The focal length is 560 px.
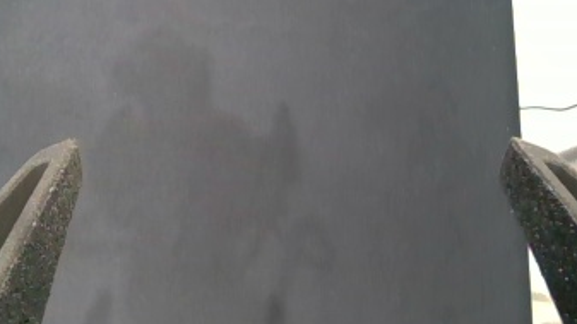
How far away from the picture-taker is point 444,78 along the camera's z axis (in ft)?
1.38

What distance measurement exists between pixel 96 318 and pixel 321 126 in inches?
7.42

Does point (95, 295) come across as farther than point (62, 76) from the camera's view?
No

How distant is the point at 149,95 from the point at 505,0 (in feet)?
0.95

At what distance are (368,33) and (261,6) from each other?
81 millimetres

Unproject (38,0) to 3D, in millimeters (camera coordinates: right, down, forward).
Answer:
(-160, -103, 345)

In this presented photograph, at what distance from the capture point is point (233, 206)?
0.35 meters

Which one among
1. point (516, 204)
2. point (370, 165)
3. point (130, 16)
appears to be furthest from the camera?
point (370, 165)

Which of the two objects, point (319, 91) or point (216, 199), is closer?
point (216, 199)

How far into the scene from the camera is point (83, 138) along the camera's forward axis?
331mm

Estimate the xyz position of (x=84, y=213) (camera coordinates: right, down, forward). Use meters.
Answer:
(-0.121, 0.030, 0.320)

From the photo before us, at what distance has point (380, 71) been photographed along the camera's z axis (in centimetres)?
40.6

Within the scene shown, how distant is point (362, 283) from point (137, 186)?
15.6cm

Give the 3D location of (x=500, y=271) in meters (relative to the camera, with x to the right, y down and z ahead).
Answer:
(0.145, 0.076, 0.393)

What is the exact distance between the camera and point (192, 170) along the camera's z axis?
0.35 meters

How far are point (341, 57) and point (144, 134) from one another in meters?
0.15

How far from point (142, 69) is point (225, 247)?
126mm

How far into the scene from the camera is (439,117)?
0.41 meters

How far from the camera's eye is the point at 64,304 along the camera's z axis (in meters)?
0.30

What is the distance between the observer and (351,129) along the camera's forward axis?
1.269 feet

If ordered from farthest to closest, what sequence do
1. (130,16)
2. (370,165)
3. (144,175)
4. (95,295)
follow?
(370,165) > (130,16) > (144,175) > (95,295)

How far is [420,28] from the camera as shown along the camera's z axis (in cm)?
42.5

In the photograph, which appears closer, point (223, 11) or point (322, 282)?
point (322, 282)
